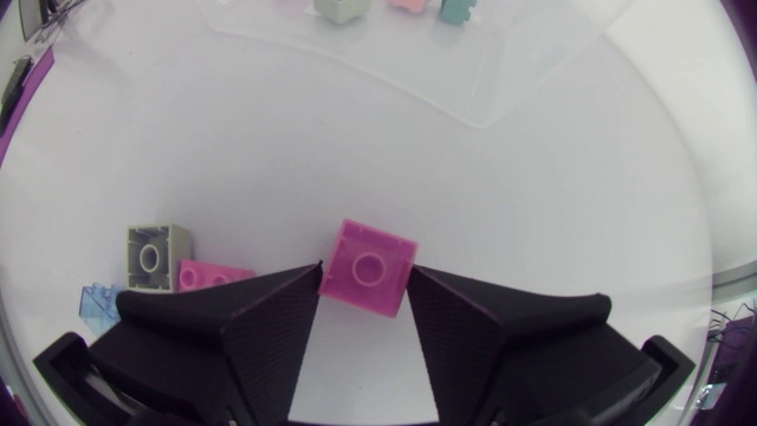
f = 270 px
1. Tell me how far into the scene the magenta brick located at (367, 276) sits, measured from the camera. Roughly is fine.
~12 cm
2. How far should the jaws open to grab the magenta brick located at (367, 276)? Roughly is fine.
~4 cm
